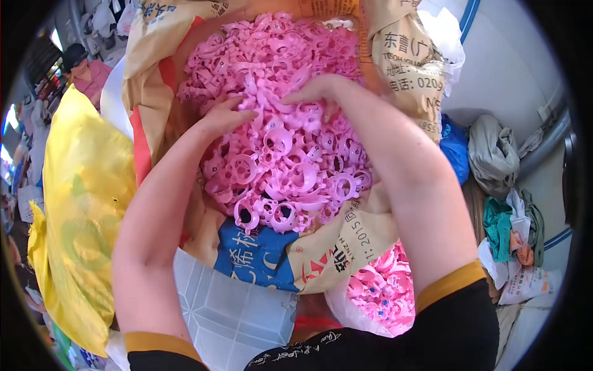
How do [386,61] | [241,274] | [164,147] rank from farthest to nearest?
[164,147]
[241,274]
[386,61]

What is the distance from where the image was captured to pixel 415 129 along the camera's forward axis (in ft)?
0.549

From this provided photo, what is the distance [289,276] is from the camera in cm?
31.9

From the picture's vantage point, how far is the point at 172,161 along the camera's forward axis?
223mm

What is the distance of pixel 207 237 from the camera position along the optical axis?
0.270 meters

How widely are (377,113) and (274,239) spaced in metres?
0.282

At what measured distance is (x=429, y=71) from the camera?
0.172 meters

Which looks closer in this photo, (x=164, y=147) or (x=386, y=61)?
(x=386, y=61)

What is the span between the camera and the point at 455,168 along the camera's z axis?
871 millimetres

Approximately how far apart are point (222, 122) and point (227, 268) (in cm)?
24.0

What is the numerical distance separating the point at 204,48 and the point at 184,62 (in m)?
0.077

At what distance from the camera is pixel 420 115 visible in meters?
0.209

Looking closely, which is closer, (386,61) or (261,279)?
(386,61)

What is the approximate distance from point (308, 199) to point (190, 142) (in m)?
0.275

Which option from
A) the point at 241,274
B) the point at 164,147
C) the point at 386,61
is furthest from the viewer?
the point at 164,147

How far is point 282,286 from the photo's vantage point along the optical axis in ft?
0.956

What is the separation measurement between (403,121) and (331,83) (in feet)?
0.522

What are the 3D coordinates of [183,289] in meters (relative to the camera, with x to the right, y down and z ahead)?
(-0.254, 0.260, 0.344)

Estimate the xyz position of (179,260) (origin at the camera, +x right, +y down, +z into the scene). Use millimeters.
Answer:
(-272, 197, 380)

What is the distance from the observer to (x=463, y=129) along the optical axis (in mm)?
1013

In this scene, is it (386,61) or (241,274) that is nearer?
(386,61)

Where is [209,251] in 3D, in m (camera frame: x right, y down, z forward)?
(-0.123, 0.108, 0.260)

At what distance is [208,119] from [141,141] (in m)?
0.124
